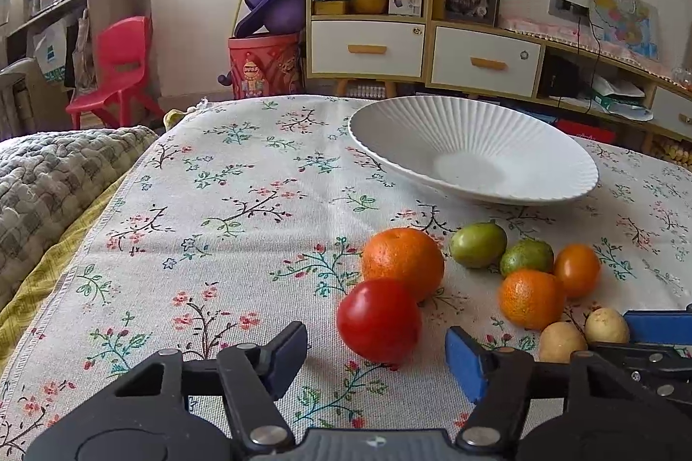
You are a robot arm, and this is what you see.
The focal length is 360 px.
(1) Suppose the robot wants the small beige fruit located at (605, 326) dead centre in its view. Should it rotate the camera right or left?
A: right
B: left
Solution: A: right
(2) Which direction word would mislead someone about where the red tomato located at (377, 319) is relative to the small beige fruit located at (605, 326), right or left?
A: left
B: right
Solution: B: right
